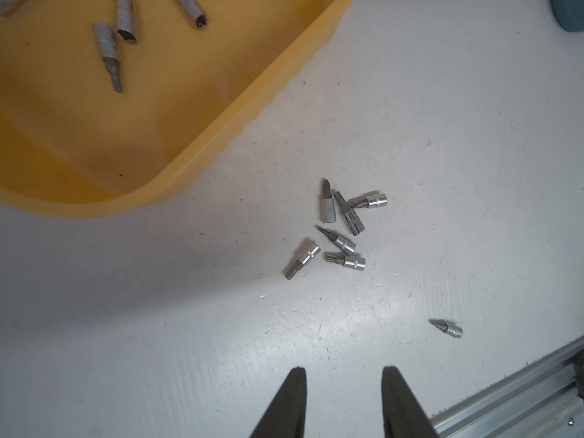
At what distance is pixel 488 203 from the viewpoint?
235 millimetres

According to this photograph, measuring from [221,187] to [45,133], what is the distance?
0.101m

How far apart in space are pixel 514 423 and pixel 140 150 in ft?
1.384

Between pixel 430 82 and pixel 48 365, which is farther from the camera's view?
pixel 430 82

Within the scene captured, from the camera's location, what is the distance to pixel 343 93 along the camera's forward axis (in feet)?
0.693

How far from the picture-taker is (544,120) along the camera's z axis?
252 millimetres

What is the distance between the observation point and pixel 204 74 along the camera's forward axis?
0.191 metres

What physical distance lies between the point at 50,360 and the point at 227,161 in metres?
0.164

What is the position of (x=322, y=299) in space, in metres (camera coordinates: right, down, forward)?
(0.027, 0.064, 0.204)

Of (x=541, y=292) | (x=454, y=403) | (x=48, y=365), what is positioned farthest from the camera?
(x=541, y=292)

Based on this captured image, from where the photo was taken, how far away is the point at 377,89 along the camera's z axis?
21.7cm

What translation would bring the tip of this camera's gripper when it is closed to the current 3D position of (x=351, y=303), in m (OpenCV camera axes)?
(0.041, 0.016, 0.115)

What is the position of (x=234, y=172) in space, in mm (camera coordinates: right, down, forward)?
(-42, -33, 195)

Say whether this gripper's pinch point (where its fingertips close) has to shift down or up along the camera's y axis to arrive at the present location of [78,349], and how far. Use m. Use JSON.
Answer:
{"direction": "down", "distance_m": 0.026}

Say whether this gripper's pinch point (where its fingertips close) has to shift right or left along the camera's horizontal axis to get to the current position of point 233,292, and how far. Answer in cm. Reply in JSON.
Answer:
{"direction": "left", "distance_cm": 5.6}

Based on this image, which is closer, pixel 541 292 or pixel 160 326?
pixel 160 326

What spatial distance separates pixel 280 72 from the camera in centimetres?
13.8

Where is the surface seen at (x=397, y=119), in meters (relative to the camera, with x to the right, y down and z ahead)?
(0.099, -0.086, 0.219)

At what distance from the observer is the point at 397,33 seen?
221 millimetres

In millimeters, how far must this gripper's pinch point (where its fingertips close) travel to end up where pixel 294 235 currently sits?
116

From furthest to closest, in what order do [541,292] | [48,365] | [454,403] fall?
[541,292]
[454,403]
[48,365]

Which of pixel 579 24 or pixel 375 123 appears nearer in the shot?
pixel 375 123

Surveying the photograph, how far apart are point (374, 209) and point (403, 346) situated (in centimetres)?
12.4

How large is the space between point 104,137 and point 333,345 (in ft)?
0.718

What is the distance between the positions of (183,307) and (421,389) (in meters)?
0.224

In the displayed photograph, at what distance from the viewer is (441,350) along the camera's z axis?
0.223 meters

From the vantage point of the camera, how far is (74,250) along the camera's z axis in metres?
0.177
